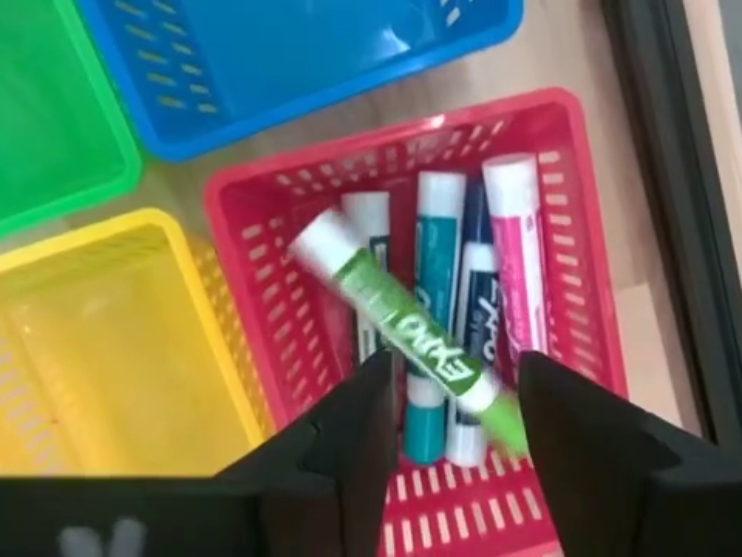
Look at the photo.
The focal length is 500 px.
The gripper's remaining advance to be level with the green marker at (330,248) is 6 cm.
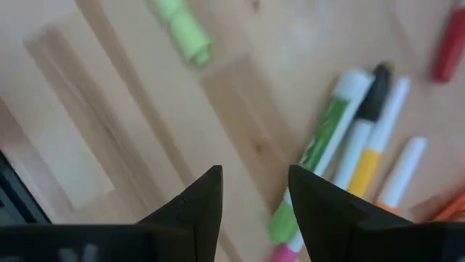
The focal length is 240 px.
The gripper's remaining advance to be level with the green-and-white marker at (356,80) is 5 cm.
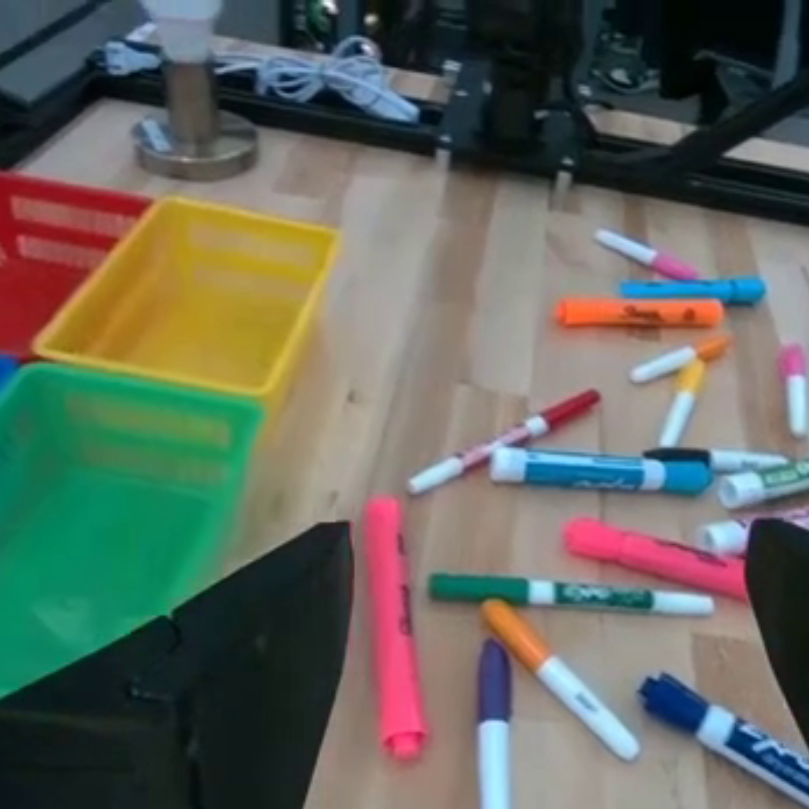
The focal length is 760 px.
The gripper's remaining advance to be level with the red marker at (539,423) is 31 cm.
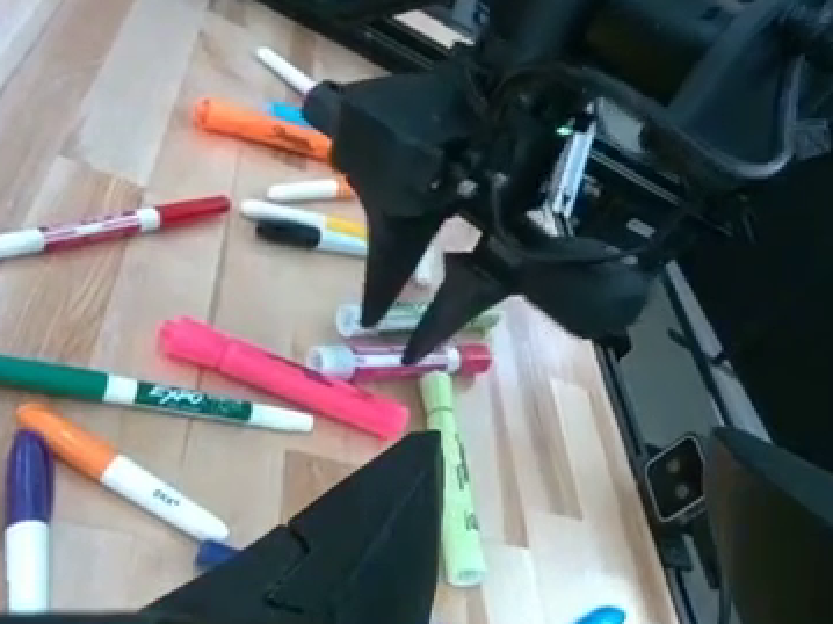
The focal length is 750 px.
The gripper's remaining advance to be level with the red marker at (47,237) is 23 cm.
